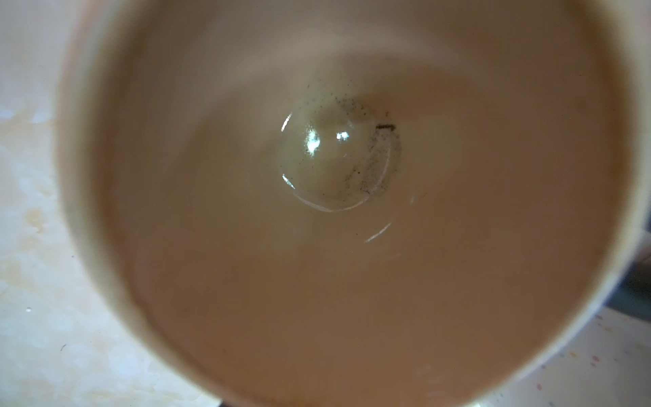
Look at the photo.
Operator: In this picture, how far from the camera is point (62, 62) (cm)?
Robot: Around 10.9 centimeters
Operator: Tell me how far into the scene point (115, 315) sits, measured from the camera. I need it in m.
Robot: Around 0.160 meters
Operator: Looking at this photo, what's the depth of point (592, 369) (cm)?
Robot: Around 8.7 centimeters
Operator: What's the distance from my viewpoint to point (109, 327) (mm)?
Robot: Around 163 millimeters
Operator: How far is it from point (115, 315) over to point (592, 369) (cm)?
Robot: Around 25.8 centimeters
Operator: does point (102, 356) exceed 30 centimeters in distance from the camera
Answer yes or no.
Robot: No
